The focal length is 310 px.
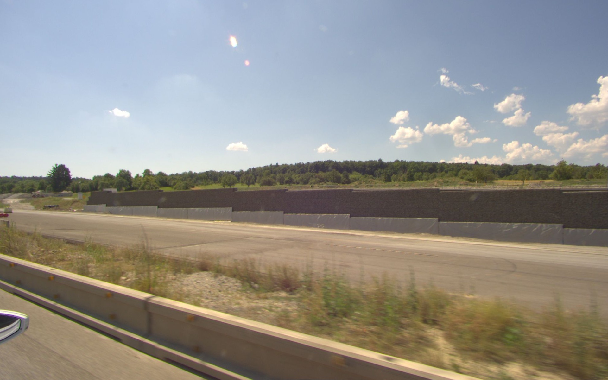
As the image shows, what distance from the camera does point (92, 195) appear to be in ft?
245

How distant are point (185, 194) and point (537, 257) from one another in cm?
5074

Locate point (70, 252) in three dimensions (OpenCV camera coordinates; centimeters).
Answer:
(-1030, 242, 1371)

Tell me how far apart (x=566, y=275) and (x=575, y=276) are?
36 centimetres

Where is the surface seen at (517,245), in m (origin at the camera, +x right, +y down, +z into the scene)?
(17.20, 3.89, 25.11)

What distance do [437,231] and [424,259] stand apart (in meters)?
15.7

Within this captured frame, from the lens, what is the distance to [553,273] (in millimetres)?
15115

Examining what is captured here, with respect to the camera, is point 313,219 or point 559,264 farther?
point 313,219

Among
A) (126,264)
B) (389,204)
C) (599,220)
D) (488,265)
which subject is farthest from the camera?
(389,204)

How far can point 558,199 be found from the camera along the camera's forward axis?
2708 centimetres

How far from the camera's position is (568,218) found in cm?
2674

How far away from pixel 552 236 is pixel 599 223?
331 cm

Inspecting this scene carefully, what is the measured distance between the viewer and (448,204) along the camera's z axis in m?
31.9

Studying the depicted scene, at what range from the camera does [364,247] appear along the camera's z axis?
894 inches

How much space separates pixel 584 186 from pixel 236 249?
235 ft

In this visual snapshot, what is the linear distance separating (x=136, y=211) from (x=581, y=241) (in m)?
68.6

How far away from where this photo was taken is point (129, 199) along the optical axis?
65.6m

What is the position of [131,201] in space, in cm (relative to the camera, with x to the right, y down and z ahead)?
(-3616, 114, 6521)

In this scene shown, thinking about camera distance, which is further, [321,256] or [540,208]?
[540,208]

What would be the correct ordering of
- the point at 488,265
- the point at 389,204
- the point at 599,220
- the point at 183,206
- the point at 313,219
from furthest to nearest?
the point at 183,206
the point at 313,219
the point at 389,204
the point at 599,220
the point at 488,265

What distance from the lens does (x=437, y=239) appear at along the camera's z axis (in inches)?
1110

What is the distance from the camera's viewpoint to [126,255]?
12843 mm

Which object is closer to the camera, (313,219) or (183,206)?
(313,219)
